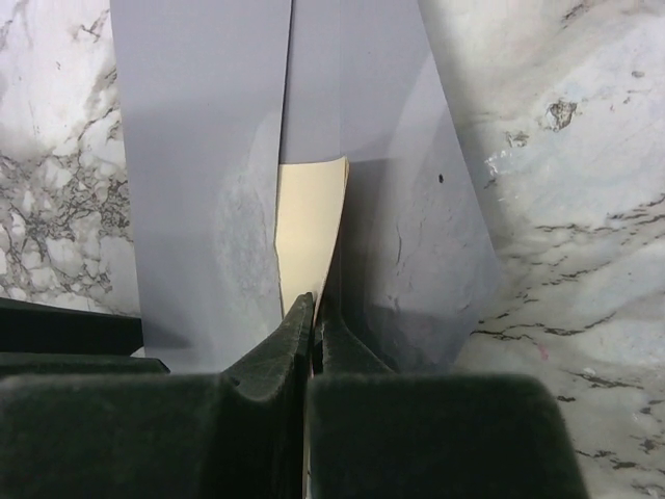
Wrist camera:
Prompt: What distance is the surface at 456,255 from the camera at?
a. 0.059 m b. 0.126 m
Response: b

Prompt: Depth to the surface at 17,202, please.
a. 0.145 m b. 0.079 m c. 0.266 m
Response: c

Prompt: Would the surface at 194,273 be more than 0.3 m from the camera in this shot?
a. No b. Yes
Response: a

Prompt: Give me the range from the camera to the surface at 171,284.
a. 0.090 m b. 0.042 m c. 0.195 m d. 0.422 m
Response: c

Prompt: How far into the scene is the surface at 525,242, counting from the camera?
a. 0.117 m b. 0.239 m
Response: a

